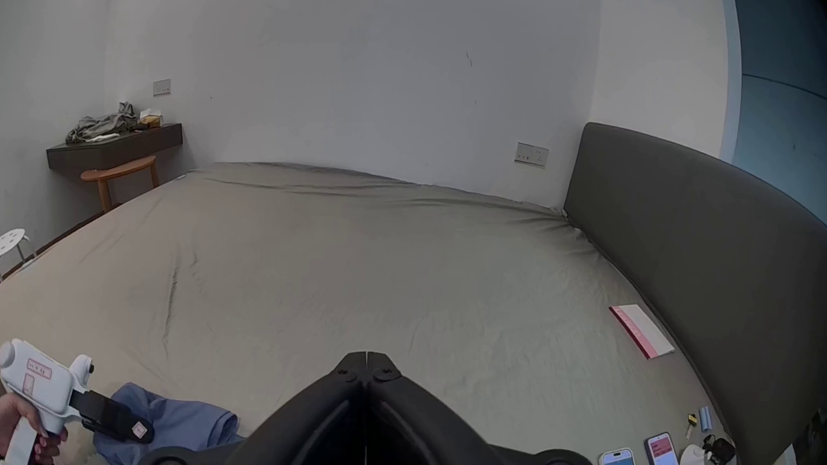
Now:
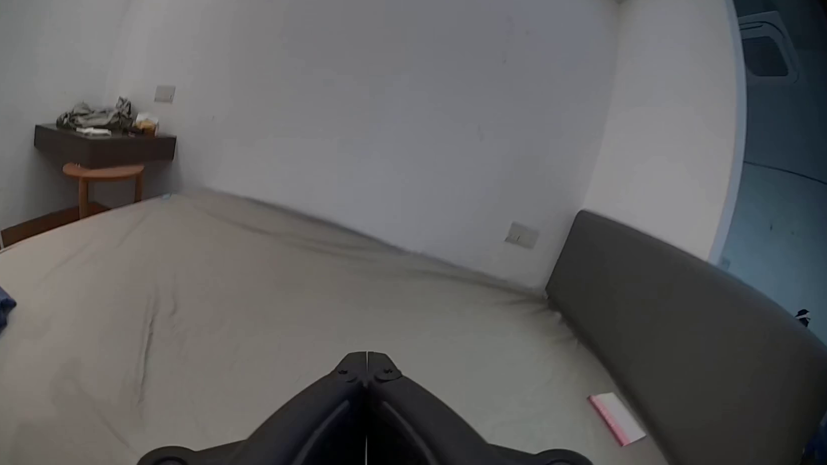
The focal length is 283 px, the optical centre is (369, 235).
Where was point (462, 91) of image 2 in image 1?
[443, 21]
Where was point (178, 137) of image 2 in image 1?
[183, 123]
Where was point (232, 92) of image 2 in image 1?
[224, 69]
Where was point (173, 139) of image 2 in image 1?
[178, 126]
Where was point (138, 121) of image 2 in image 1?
[142, 118]
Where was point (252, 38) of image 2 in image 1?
[231, 15]
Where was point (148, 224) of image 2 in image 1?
[167, 202]
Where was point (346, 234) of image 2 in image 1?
[355, 177]
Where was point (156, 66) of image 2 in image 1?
[148, 65]
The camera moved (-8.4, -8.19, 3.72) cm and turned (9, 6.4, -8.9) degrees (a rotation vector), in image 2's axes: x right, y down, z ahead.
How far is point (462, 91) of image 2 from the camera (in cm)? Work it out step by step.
In image 1: (443, 21)
Lens distortion: too large to triangulate
Estimated depth ≈ 117.7 cm
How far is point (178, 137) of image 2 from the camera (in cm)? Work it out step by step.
In image 1: (183, 123)
Lens distortion: too large to triangulate
Estimated depth ≈ 136.6 cm
